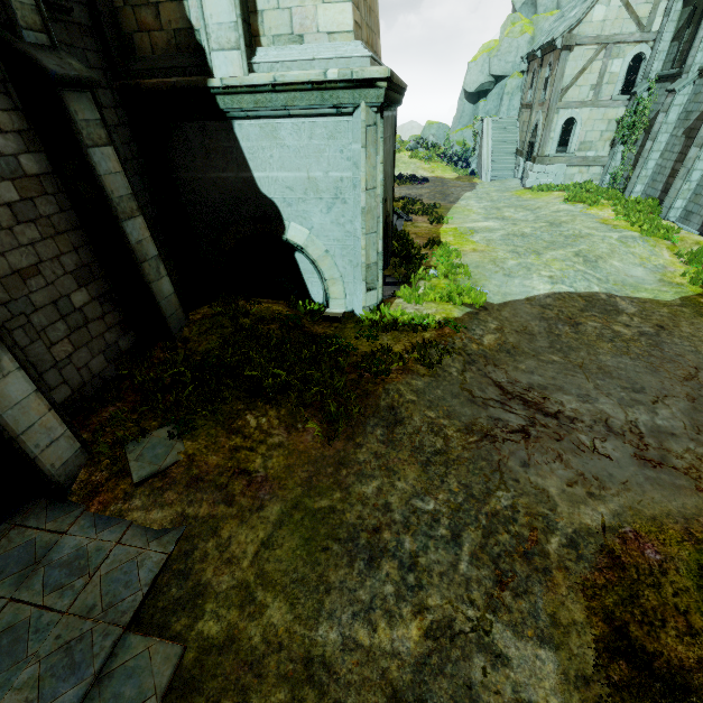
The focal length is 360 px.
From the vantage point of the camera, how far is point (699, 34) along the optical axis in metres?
15.4

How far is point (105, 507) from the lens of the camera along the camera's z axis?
203 inches

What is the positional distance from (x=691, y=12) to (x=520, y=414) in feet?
76.8

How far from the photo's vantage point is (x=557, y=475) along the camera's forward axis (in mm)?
5409

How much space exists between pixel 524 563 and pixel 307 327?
5928 mm

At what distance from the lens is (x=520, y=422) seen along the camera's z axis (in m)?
6.35

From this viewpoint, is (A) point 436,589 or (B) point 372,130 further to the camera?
(B) point 372,130

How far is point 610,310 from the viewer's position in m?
9.58

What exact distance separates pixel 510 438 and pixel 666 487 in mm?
2124

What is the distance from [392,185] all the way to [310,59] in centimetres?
547

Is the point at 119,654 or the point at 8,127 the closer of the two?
the point at 119,654

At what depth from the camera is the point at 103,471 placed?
5.49 meters

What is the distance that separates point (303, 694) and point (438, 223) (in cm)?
1726

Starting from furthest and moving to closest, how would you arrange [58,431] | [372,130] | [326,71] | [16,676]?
1. [372,130]
2. [326,71]
3. [58,431]
4. [16,676]

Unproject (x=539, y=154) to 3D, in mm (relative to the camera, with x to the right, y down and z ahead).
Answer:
(11597, -12159, 22053)

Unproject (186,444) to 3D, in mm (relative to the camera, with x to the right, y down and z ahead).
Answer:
(-2627, 1481, 5726)

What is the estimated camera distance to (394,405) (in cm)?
645

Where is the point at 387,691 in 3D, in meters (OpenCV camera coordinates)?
(0.36, 3.39, 3.58)

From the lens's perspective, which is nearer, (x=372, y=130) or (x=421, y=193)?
(x=372, y=130)

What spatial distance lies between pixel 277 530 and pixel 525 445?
4.10 metres

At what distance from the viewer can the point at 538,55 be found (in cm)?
2265

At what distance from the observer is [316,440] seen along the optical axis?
19.6ft

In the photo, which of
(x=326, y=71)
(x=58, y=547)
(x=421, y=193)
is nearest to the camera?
(x=58, y=547)
